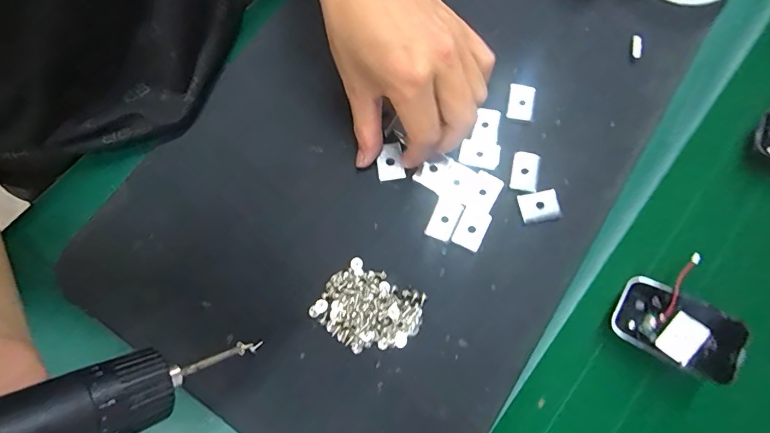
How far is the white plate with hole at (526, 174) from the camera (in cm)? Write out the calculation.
Opposite edges: (527, 152), (521, 191)
Real span ≈ 2.9 cm
Span in the image = √((527 − 521)² + (191 − 152)²) = 39 px
Focal length ≈ 420 px
Distance = focal length × real span ÷ span in the image = 420 × 2.9 ÷ 39 = 31.2 cm
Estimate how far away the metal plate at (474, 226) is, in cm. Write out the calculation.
Opposite edges: (480, 210), (463, 247)
Real span ≈ 2.9 cm
Span in the image = √((480 − 463)² + (247 − 210)²) = 41 px
Distance = focal length × real span ÷ span in the image = 420 × 2.9 ÷ 41 = 29.7 cm
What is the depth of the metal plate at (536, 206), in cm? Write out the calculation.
Opposite edges: (519, 211), (558, 203)
Real span ≈ 2.8 cm
Span in the image = √((558 − 519)² + (211 − 203)²) = 40 px
Distance = focal length × real span ÷ span in the image = 420 × 2.8 ÷ 40 = 29.4 cm
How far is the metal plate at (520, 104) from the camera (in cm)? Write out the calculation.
Opposite edges: (523, 84), (518, 120)
Real span ≈ 2.7 cm
Span in the image = √((523 − 518)² + (120 − 84)²) = 36 px
Distance = focal length × real span ÷ span in the image = 420 × 2.7 ÷ 36 = 31.5 cm
